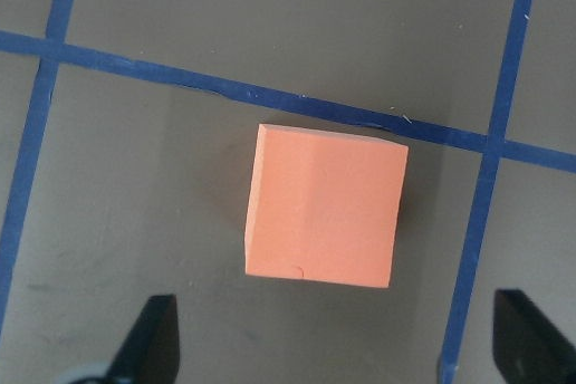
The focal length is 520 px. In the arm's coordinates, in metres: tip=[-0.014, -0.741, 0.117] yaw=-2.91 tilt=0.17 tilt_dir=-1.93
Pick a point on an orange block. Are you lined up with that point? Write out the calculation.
Orange block: at (325, 205)
Going straight down, the gripper lands at: (312, 264)
Error right in the image ≈ 0.006 m
Error up in the image ≈ 0.024 m
Image right, in the arm's axes = (cos(yaw), sin(yaw)) = (cos(-2.91), sin(-2.91)) = (-0.973, -0.230)
Image up, in the arm's axes = (-sin(yaw), cos(yaw)) = (0.230, -0.973)
Move = error right × image right + error up × image up = 0.006 × (-0.973, -0.230) + 0.024 × (0.230, -0.973) = (0.000, -0.025) m
New position = tip + move = (-0.014, -0.741) + (0.000, -0.025) = (-0.014, -0.766) m
Length of the move = √(0.000² + (-0.025)²) = 0.025 m
Lined up (within 0.02 m)? 0.025 ≥ 0.02, so no
